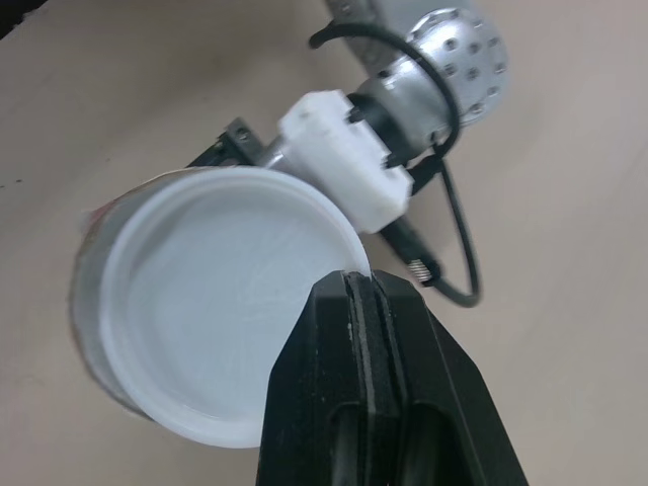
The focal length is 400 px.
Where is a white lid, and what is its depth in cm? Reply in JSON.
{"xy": [215, 265], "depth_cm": 10.5}
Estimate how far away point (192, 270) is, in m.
0.104
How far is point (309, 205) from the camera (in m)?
0.103
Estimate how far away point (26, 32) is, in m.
0.221
